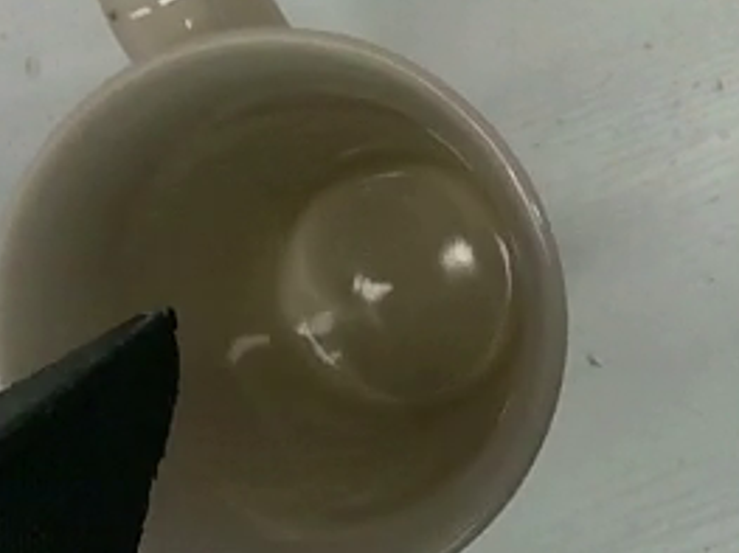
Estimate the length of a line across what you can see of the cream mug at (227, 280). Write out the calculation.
Actual size: about 9.3 cm
Opposite edges: (48, 143), (510, 497)
Size in the image = sqrt((510 - 48)^2 + (497 - 143)^2) = 582 px
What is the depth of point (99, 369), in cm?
12.2
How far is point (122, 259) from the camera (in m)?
0.205
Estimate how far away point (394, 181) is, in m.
0.300
